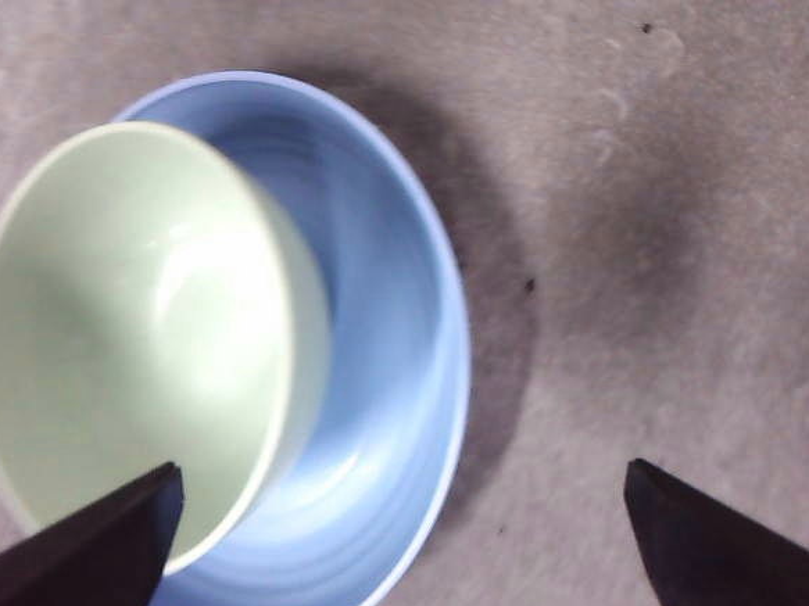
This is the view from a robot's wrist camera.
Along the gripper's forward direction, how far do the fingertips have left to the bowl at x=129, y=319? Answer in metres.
0.136 m
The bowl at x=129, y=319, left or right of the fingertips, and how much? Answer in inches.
4.4 in to the left
